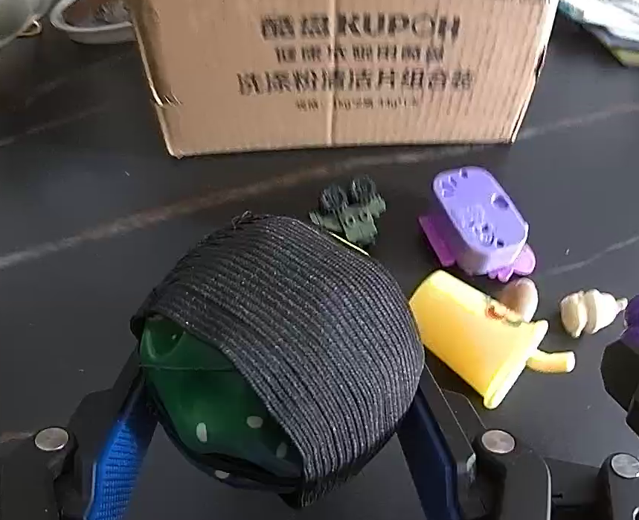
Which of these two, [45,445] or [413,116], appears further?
[413,116]

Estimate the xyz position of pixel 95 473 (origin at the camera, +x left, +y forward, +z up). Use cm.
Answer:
(3.7, 6.6, -3.7)

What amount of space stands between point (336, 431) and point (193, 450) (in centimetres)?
3.0

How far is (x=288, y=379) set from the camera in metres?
0.07

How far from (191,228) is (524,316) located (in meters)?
0.18

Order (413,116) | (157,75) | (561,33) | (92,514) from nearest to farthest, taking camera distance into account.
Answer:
(92,514) < (157,75) < (413,116) < (561,33)

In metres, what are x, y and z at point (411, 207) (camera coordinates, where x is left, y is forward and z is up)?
(-0.053, 0.261, 0.030)

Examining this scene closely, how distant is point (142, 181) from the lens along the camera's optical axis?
272 millimetres

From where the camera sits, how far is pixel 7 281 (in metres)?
0.23

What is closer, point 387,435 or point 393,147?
point 387,435

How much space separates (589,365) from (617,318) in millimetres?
38

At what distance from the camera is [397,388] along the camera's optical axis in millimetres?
85

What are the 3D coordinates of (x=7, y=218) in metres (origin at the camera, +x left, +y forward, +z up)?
(0.206, 0.253, 0.025)

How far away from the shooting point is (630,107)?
0.33m

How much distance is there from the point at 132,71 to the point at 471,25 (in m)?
0.28

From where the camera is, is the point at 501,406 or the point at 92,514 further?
the point at 501,406

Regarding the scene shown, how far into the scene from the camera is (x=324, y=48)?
223 mm

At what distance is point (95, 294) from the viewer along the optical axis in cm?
22.4

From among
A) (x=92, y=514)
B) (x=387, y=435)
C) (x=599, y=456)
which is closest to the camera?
(x=92, y=514)

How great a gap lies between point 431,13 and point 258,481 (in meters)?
0.22

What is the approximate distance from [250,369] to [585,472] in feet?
0.23

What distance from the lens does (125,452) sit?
8.0 centimetres

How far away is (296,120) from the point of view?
0.865 ft
